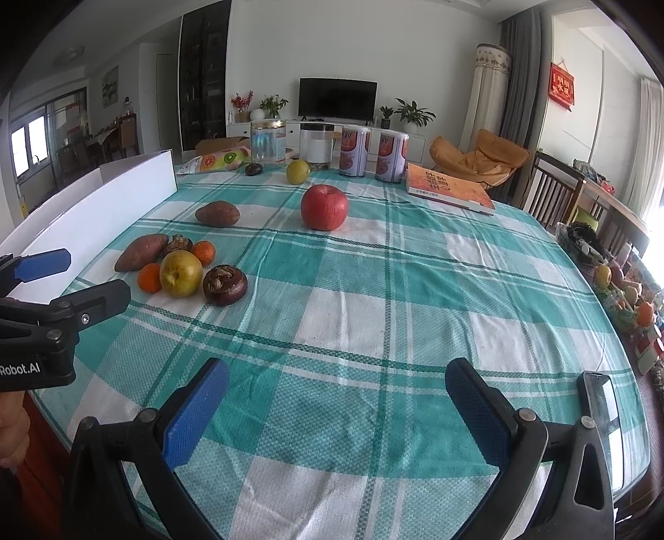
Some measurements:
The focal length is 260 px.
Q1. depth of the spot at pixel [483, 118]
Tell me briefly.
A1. Roughly 72.6 inches.

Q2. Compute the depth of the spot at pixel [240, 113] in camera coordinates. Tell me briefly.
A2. Its depth is about 97.5 inches.

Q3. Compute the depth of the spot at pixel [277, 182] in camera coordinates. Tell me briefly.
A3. Roughly 19.4 inches.

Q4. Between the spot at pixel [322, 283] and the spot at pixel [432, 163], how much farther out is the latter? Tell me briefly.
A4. By about 86.1 inches.

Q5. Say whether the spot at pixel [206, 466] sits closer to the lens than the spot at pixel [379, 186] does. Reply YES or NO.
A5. YES

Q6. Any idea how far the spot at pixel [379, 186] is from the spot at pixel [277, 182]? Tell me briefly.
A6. Around 8.5 inches.

